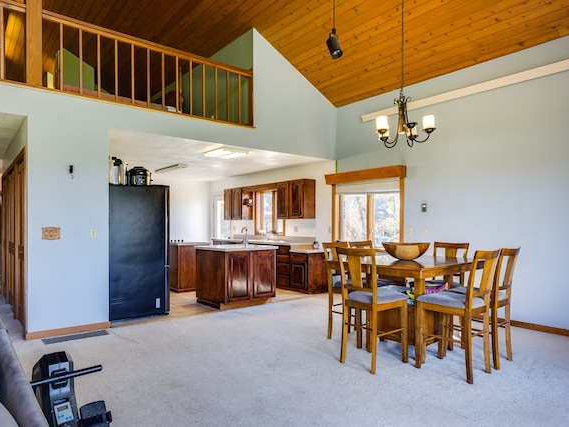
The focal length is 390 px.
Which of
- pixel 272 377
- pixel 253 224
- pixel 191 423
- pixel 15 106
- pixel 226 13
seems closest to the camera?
pixel 191 423

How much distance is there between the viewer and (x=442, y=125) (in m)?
5.48

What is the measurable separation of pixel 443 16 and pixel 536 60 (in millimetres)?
1185

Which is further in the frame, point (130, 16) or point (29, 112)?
point (130, 16)

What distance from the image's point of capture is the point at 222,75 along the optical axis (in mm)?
6755

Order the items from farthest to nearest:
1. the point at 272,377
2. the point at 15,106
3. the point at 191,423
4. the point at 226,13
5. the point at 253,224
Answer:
1. the point at 253,224
2. the point at 226,13
3. the point at 15,106
4. the point at 272,377
5. the point at 191,423

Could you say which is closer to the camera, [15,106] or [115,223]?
[15,106]

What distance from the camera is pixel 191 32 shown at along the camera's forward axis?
6.76 metres

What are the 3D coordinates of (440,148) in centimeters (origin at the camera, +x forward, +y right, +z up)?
(551, 217, 91)

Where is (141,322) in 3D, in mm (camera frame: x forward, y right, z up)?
(4761, -1770, -1347)

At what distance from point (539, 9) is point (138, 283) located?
5.56 m

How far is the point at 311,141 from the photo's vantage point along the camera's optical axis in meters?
6.75

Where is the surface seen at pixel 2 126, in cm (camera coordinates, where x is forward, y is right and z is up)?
(447, -331, 102)

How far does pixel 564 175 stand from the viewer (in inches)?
175

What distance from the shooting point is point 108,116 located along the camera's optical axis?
179 inches

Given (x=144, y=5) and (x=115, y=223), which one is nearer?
(x=115, y=223)

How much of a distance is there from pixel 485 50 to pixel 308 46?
8.12ft

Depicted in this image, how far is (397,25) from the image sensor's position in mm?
5093

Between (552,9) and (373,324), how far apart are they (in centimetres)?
382

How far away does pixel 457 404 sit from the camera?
2.67 meters

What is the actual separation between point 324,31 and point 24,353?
17.7ft

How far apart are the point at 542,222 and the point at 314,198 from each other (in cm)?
378

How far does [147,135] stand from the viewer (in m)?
4.93
